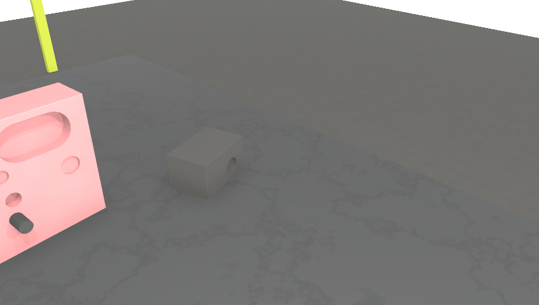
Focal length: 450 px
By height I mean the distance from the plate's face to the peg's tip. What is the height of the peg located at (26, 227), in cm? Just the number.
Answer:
2.3
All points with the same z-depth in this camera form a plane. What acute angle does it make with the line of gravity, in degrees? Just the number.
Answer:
30
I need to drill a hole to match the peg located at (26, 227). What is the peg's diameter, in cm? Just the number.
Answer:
1.6
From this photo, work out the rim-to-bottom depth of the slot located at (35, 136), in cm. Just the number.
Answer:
1.6
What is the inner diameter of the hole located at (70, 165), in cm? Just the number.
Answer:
2.3
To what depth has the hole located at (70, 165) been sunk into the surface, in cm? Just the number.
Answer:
0.4
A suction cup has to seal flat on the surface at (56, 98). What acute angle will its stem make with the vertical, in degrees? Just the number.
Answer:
2
